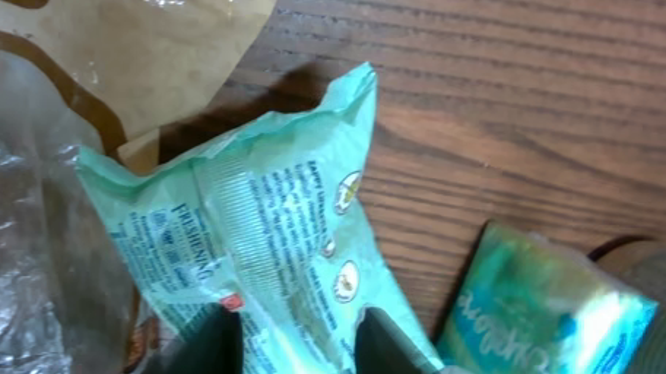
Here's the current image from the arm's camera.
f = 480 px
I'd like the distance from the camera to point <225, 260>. ~12.1 cm
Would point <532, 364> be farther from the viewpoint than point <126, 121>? Yes
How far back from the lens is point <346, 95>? ~12.6 cm
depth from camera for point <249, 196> ~11.6 cm
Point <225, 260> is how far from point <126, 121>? ~5.4 cm
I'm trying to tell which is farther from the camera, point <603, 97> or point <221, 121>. Point <603, 97>
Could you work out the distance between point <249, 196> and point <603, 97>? ~14.2 cm
